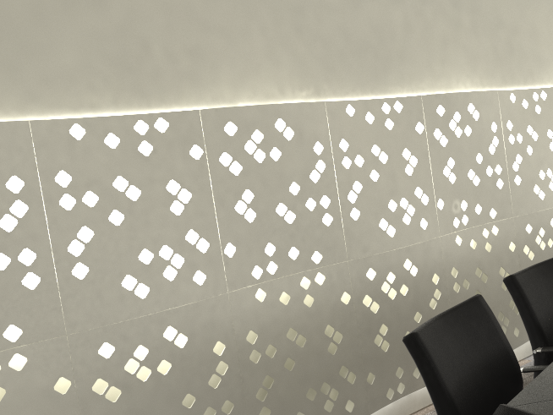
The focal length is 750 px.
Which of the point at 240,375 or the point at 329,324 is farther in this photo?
the point at 329,324

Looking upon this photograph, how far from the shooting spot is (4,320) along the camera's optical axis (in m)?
2.21

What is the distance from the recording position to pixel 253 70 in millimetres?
2880

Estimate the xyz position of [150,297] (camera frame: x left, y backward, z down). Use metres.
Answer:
(0.41, -2.47, 0.29)

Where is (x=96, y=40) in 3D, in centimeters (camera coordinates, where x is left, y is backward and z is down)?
(58, -250, -54)

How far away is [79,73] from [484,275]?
7.29ft

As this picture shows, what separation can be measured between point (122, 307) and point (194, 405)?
44cm

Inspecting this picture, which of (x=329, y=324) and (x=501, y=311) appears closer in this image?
(x=329, y=324)

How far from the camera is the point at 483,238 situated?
3636 mm

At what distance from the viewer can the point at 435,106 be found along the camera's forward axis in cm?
343

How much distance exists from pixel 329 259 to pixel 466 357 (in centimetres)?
125

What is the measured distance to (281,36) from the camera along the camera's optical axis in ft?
9.76

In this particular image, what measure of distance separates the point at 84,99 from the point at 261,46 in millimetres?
766

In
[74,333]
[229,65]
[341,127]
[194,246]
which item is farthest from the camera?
[341,127]

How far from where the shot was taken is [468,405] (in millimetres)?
1674

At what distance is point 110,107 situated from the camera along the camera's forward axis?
8.23 feet

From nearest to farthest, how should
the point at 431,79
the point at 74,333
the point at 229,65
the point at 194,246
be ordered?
1. the point at 74,333
2. the point at 194,246
3. the point at 229,65
4. the point at 431,79

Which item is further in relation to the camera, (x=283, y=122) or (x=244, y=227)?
(x=283, y=122)

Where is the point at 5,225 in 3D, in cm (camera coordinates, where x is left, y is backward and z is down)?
(80, -228, 5)

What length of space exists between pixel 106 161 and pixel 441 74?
1821 millimetres

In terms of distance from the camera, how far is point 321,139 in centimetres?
299

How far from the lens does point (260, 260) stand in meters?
2.79

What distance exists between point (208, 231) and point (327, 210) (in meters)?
0.57
